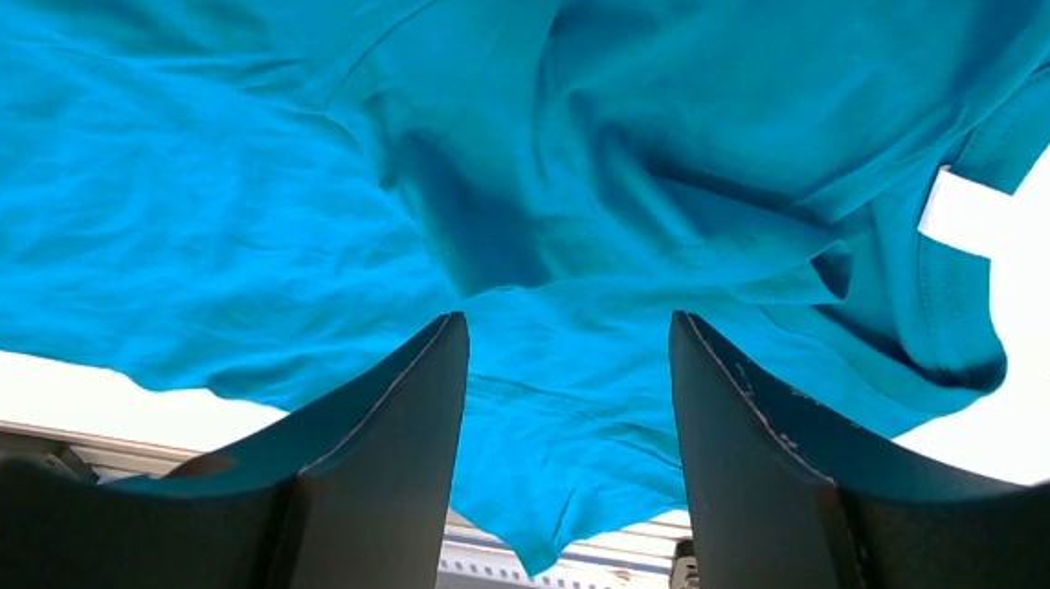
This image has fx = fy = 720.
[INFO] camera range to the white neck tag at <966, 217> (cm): 21.1
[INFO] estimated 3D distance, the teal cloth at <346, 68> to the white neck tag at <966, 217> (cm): 18.8
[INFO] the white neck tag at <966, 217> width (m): 0.027
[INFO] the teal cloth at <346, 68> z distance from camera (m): 0.210
